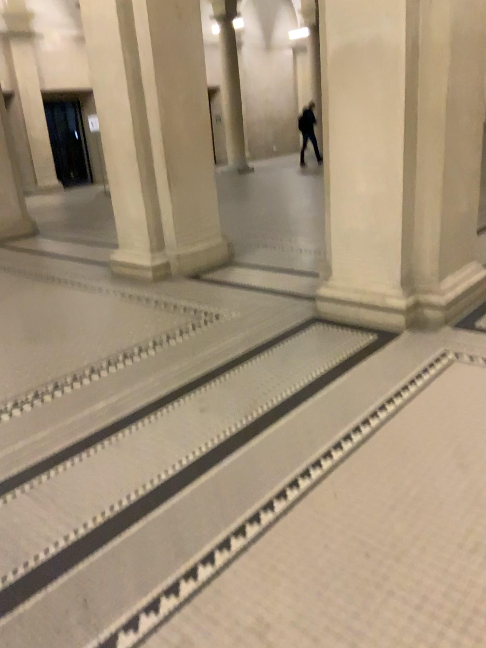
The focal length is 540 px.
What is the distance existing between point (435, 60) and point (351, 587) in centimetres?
296

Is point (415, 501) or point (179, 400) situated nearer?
point (415, 501)

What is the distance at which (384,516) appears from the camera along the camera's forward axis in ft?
6.57

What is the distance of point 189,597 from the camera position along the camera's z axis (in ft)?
5.66

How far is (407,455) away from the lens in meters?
2.36

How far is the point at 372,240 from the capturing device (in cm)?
362

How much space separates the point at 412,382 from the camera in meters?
3.00

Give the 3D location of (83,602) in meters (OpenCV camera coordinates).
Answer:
(-0.51, 0.92, 1.74)

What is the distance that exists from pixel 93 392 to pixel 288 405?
3.88ft

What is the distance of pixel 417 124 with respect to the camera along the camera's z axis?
334 centimetres

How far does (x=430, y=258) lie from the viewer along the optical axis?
3.54 meters

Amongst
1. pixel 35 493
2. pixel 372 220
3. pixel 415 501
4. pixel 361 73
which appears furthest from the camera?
pixel 372 220

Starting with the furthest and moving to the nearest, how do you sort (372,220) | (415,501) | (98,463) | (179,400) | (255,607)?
(372,220) → (179,400) → (98,463) → (415,501) → (255,607)

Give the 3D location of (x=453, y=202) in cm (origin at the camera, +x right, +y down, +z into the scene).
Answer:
(138, -75, 352)

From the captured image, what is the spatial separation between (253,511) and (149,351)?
1.88 m

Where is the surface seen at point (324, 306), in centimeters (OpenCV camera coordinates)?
(62, -8, 409)

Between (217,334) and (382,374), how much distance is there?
1.33 m

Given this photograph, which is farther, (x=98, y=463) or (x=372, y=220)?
(x=372, y=220)

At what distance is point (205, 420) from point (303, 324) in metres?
1.48

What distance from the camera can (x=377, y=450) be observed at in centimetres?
242

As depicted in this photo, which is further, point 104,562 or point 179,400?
point 179,400

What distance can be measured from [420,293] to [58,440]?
7.86ft

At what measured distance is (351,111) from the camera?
344 cm
